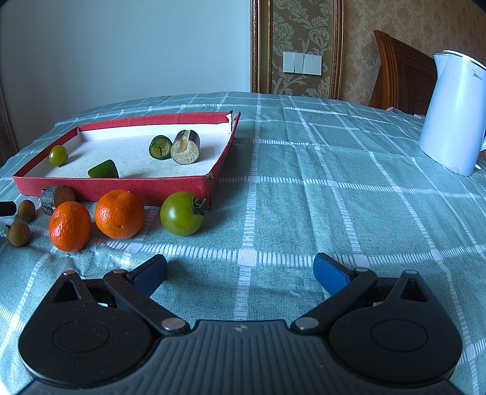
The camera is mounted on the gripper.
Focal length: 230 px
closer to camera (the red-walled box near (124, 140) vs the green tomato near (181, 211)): green tomato
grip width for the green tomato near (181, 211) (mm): 33
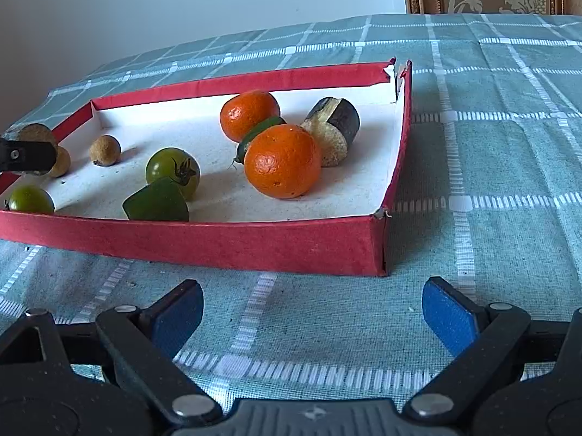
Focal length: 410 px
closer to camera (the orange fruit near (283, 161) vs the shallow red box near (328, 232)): shallow red box
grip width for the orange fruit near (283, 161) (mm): 42
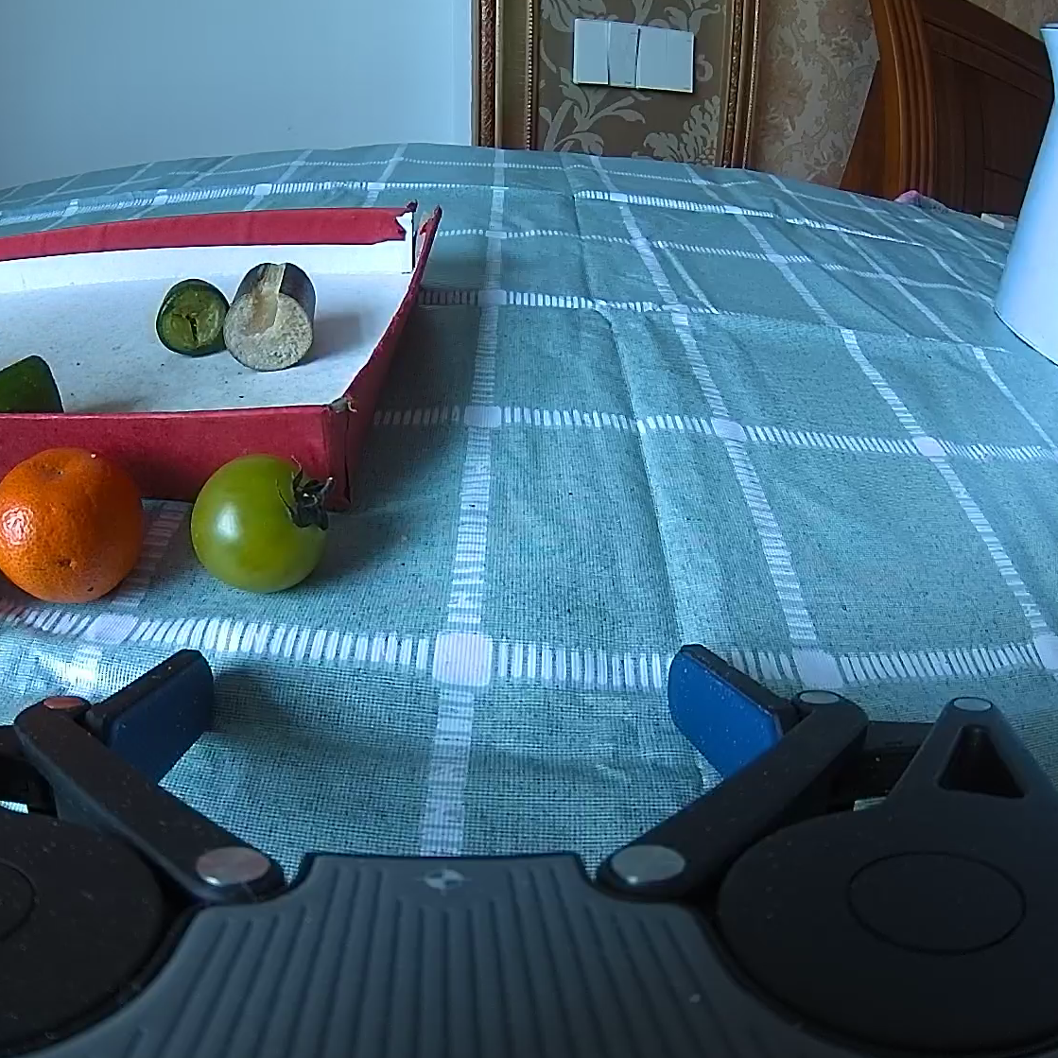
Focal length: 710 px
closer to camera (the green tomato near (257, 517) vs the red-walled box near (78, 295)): green tomato
